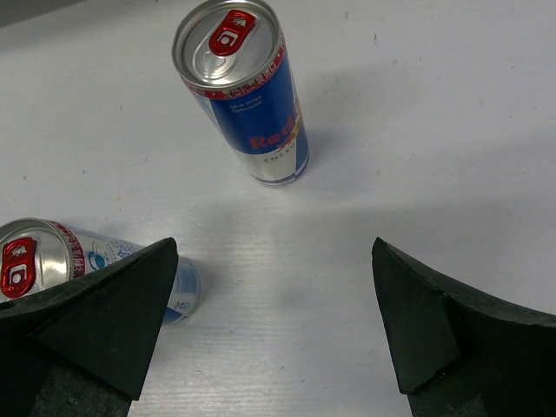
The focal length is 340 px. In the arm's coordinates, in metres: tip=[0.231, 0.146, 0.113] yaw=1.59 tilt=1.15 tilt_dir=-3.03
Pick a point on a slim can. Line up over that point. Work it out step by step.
Slim can: at (228, 48)
Spot straight below the gripper: (307, 270)
Offset right in the image ≈ -0.016 m
Offset up in the image ≈ 0.087 m
Image right, in the arm's axes = (cos(yaw), sin(yaw)) = (cos(1.59), sin(1.59)) = (-0.019, 1.000)
Image up, in the arm's axes = (-sin(yaw), cos(yaw)) = (-1.000, -0.019)
Move = offset right · image right + offset up · image up = -0.016 · (-0.019, 1.000) + 0.087 · (-1.000, -0.019) = (-0.087, -0.018) m
Goal = tip + move = (0.231, 0.146) + (-0.087, -0.018) = (0.144, 0.128) m
Length of the move = √((-0.087)² + (-0.018)²) = 0.089 m
Lined up before the move (within 0.02 m)? 0.089 ≥ 0.02, so no
